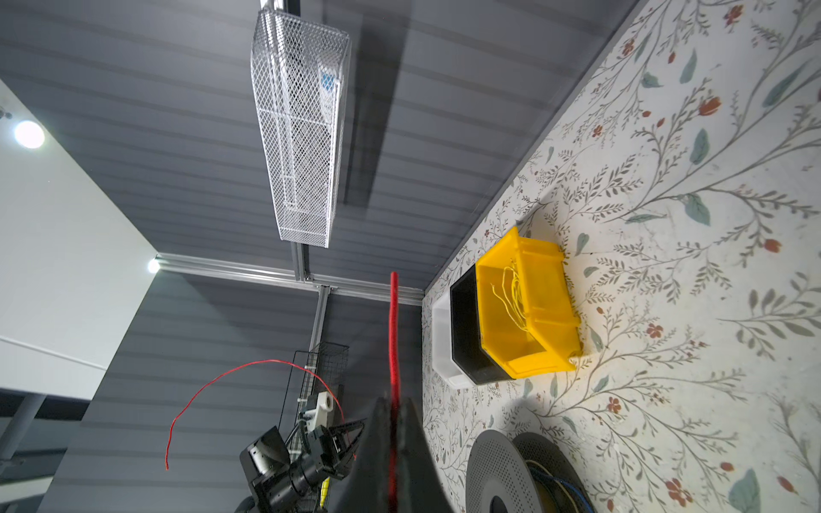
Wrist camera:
Grasp planning: width of the yellow bin?
A: 34 cm
B: 8 cm
C: 13 cm
D: 21 cm
=> C
Camera-to-grey spool seen at (x=497, y=478) range?
A: 10 cm
B: 6 cm
C: 4 cm
D: 15 cm
=> B
Find the distance between the yellow bin seen at (x=523, y=257) and the grey spool seen at (x=497, y=478).
A: 36 cm
B: 20 cm
=> A
